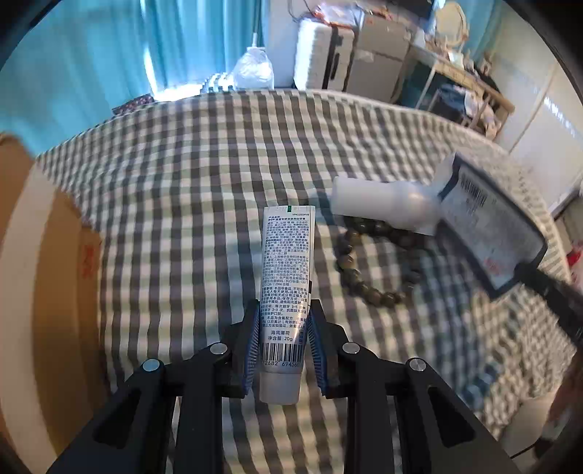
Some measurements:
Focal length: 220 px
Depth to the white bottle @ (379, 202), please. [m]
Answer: Approximately 0.161 meters.
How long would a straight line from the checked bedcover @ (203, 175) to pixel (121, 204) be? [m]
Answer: Approximately 0.088 meters.
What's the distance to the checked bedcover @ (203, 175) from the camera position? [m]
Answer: Approximately 0.191 meters.
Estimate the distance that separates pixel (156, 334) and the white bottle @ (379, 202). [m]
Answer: Approximately 0.195 meters.
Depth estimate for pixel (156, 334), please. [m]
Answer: Approximately 0.134 meters.
